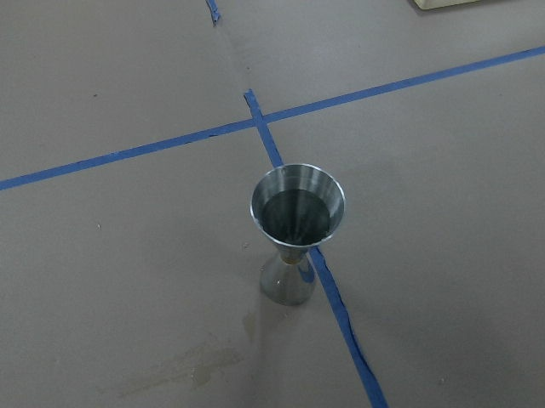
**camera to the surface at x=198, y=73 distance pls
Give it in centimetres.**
I'd say 40.6 centimetres.

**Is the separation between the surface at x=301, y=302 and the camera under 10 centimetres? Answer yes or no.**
No

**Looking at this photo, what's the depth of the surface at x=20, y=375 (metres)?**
Somewhere near 0.266 metres.

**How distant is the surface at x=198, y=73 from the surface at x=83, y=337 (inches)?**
Around 10.6 inches.

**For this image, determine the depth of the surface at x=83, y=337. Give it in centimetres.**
27.8 centimetres from the camera.

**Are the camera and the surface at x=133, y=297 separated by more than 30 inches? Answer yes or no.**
No

